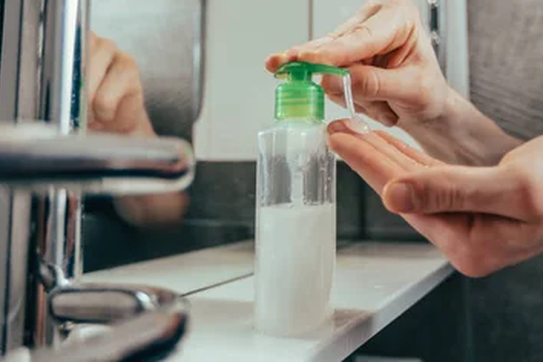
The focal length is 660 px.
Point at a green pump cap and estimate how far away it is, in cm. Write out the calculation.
Location: (302, 91)
Opposite edges: (276, 118), (325, 65)
Size in pixels = √((325 − 276)² + (118 − 65)²) = 72 px
Physical size ≈ 4.0 cm
Depth = focal length × physical size / size in pixels = 660 × 4.0 / 72 = 36.7 cm
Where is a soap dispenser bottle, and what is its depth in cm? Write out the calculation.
Location: (295, 209)
Opposite edges: (289, 335), (301, 65)
Size in pixels = √((301 − 289)² + (335 − 65)²) = 270 px
Physical size ≈ 14.5 cm
Depth = focal length × physical size / size in pixels = 660 × 14.5 / 270 = 35.4 cm
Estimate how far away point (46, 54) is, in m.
0.308
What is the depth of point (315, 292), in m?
0.350
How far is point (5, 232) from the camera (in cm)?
30.7
